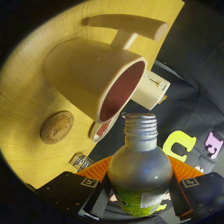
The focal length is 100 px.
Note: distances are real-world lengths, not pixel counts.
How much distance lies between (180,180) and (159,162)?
0.100ft

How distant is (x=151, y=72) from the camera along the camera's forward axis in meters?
0.400

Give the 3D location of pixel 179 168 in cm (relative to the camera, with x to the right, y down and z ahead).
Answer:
(6.6, 7.0, 7.4)

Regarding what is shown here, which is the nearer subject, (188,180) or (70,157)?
(188,180)

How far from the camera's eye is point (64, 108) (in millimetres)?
172

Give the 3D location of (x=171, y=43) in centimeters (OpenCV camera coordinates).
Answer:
(40.7, -64.3, 53.3)

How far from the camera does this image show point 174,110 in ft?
2.344

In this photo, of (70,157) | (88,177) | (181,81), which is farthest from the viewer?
(181,81)

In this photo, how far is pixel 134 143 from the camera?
0.082 metres

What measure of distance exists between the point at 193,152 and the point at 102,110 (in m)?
0.979

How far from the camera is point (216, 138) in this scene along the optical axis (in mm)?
624

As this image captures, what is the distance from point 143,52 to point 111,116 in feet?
1.061

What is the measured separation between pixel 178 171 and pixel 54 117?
19.3 cm

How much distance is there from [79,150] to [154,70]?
904mm

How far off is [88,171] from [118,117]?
2.072 ft

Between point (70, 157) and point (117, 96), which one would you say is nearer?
point (117, 96)

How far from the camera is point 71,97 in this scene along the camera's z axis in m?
0.078

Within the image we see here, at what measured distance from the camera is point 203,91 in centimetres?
67.8

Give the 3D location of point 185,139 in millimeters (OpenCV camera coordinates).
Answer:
(591, 265, 649)

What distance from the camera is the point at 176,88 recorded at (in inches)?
29.90

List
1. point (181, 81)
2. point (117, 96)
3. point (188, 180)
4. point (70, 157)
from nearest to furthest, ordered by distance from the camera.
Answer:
1. point (188, 180)
2. point (117, 96)
3. point (70, 157)
4. point (181, 81)

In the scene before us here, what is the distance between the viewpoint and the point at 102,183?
7.1 centimetres

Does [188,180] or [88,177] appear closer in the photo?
[188,180]
